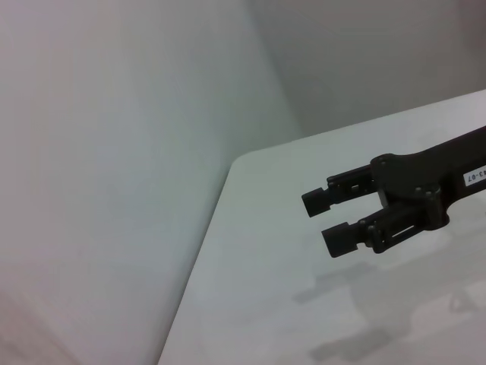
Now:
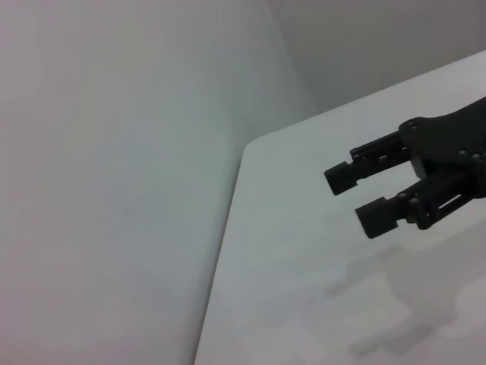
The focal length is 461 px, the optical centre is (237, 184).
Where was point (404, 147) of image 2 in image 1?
[372, 180]
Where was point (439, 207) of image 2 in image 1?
[393, 236]
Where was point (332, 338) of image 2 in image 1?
[290, 345]
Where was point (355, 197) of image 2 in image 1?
[328, 219]
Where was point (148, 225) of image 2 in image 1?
[134, 221]
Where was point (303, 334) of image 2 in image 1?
[264, 338]
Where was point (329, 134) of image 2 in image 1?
[313, 158]
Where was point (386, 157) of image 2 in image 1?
[357, 186]
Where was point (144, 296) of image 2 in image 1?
[122, 286]
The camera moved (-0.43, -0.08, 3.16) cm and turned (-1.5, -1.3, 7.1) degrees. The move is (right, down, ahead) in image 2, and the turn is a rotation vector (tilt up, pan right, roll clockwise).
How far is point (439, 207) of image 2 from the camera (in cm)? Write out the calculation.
Match in image 1: (393, 236)
Lens distortion: small
Without the rotation = (393, 236) rotated by (1.5, 1.3, -7.1) degrees = (409, 204)
Shift in x = 409 - 439 = -30 px
Pixels from centre = 409 - 237 = 172 px
Depth = (focal length * move right - pixels from centre * move ahead) / shift = (461 * (-0.43) - 172 * 3.16) / (-30) = (-198.23 - 543.52) / (-30) = -741.75 / (-30) = 24.7 cm
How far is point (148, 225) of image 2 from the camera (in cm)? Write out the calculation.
Match in image 1: (134, 221)
Lens distortion: small
Without the rotation = (134, 221) rotated by (1.5, 1.3, -7.1) degrees = (150, 220)
Shift in y = 220 - 225 = -5 px, too small to triangulate
Estimated depth ≈ 38.8 cm
